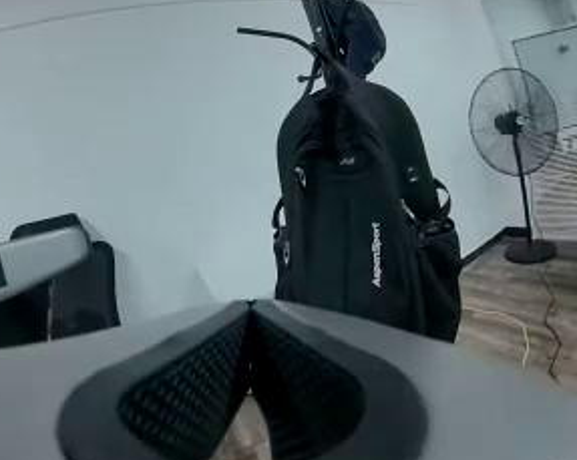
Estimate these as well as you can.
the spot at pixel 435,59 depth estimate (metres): 2.05
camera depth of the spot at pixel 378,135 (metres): 0.49
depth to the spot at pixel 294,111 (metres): 0.62
